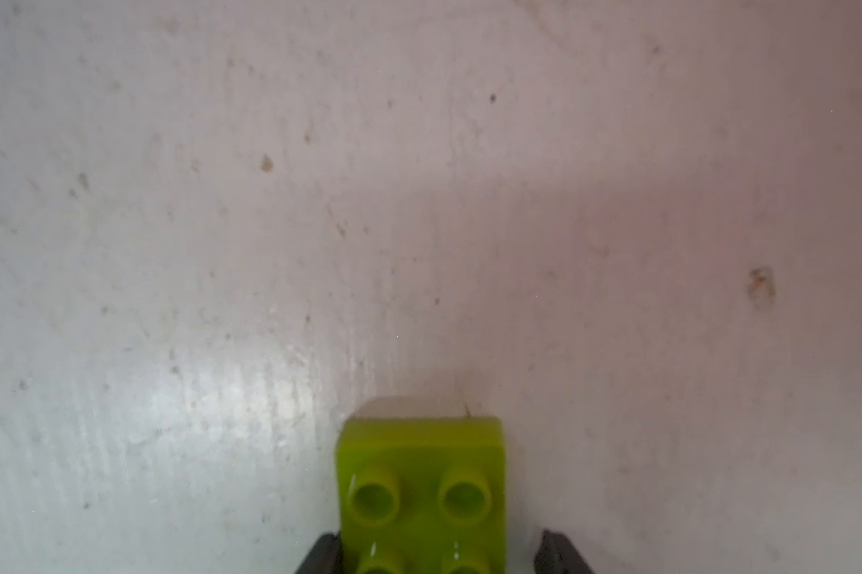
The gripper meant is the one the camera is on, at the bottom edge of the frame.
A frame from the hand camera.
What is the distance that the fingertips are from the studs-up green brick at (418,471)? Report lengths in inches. ~0.9 inches.
